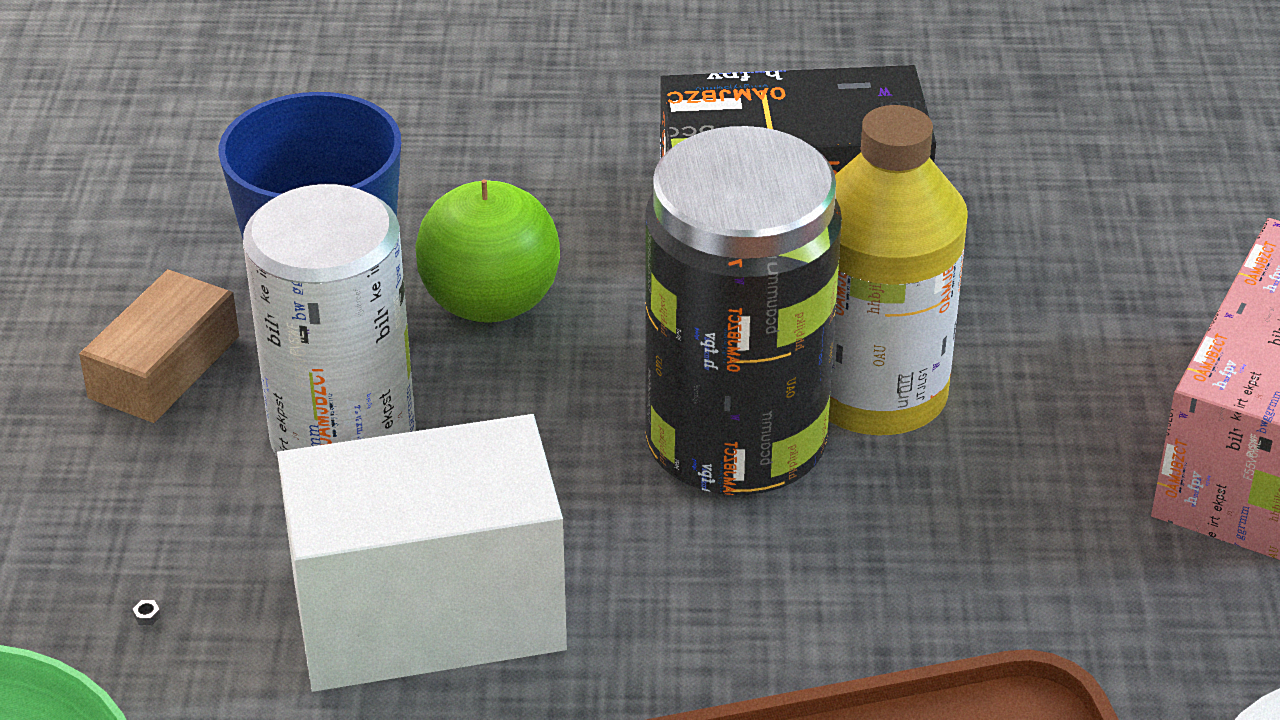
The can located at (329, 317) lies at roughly one thousand forty millimetres from the camera.
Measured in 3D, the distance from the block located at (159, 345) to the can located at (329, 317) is one hundred twenty-eight millimetres.
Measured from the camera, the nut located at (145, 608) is one thousand forty-six millimetres away.
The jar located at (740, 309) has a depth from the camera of one thousand twenty-two millimetres.
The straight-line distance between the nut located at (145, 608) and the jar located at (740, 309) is two hundred eighty-one millimetres.
